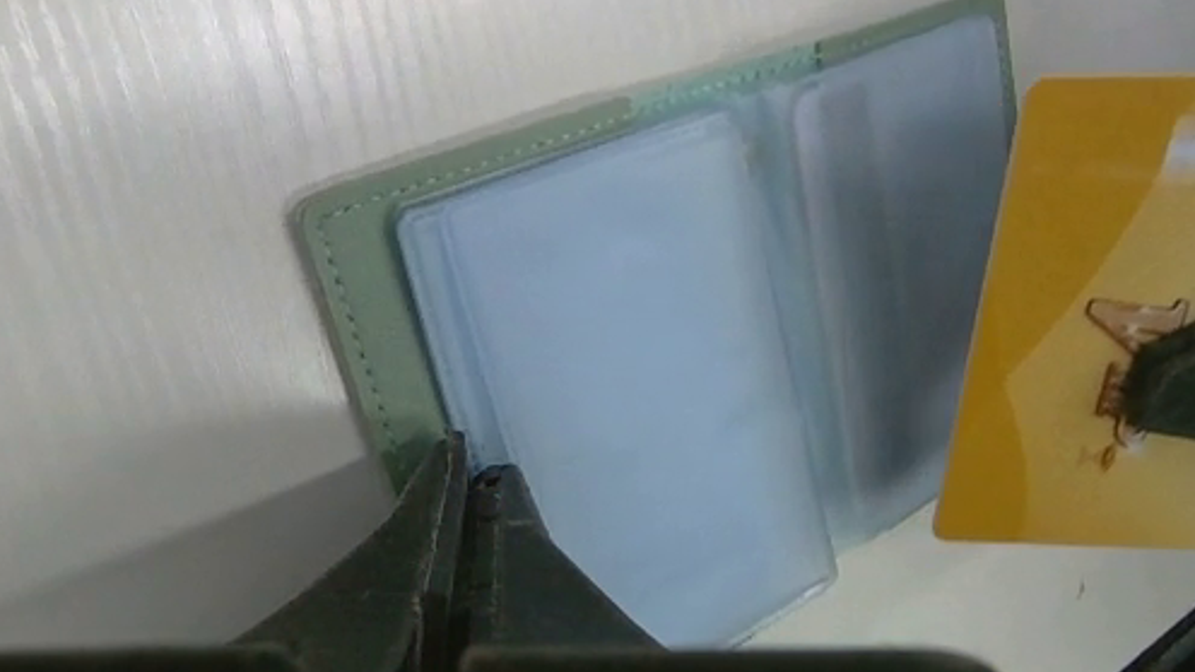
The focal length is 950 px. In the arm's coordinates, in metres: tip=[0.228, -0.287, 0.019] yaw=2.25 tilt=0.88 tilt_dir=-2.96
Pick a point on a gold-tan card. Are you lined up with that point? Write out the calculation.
Gold-tan card: pixel (1143, 217)
Going straight down, the gripper lands at: (475, 481)
Gap right in the image: about 0.090 m
Gap up in the image: about 0.042 m
Image right, in the arm's axes = (cos(yaw), sin(yaw)) = (cos(2.25), sin(2.25)) = (-0.628, 0.778)
Image up, in the arm's axes = (-sin(yaw), cos(yaw)) = (-0.778, -0.628)
Move = gap right * image right + gap up * image up = 0.090 * (-0.628, 0.778) + 0.042 * (-0.778, -0.628) = (-0.089, 0.044) m
Target = tip + move = (0.228, -0.287) + (-0.089, 0.044) = (0.139, -0.243) m
Distance to move = sqrt((-0.089)^2 + 0.044^2) = 0.099 m
Lined up (within 0.02 m)? 0.099 >= 0.02, so no
